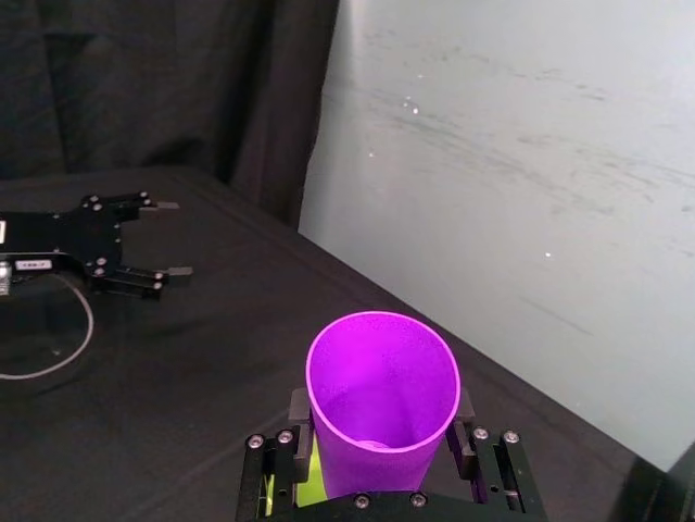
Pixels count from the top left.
**Question:** what is distance of the spot at (20,311) to the camera
(in centimetres)
**Answer:** 42.1 centimeters.

**Question:** What depth would a depth sensor at the camera report for the spot at (253,173)? (in centimetres)
**Answer:** I'd estimate 92.0 centimeters.

**Question:** How far are the spot at (162,159) and the spot at (667,311) from each other? (in centimetres)
**Answer:** 85.7 centimeters

**Question:** Tell me how far it is between the spot at (27,83) and the spot at (253,173). (in centimetres)
**Answer:** About 40.2 centimeters.

**Question:** depth of the spot at (667,311)
(in centimetres)
**Answer:** The camera is 57.8 centimeters from the spot at (667,311).

**Question:** Estimate the camera's range to the spot at (427,59). (in centimetres)
**Answer:** Maybe 74.1 centimeters.

**Question:** For this image, determine the depth of the spot at (113,137). (in centimetres)
**Answer:** Depth: 74.1 centimeters.

